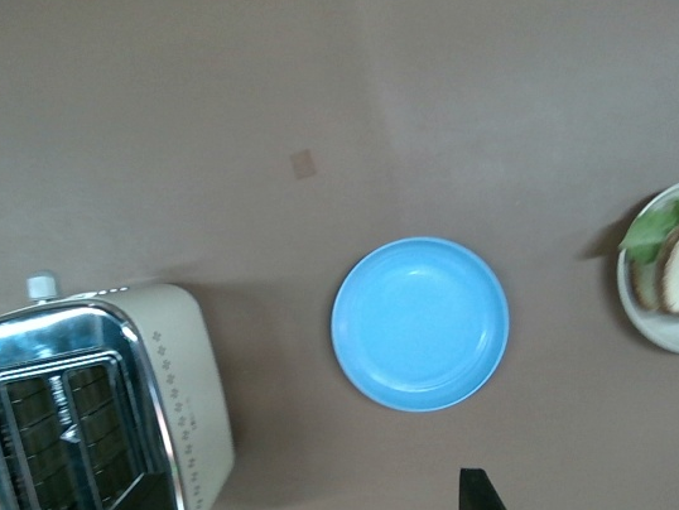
[request] Sliding the camera sideways to get the toaster out of the shot quickest, which way should it move, left or right?
[A] right
[B] left
[reply] [A]
[request] From which side should air be blown at the toaster to move it away from the photo's middle, left or right?
[A] left
[B] right
[reply] [B]
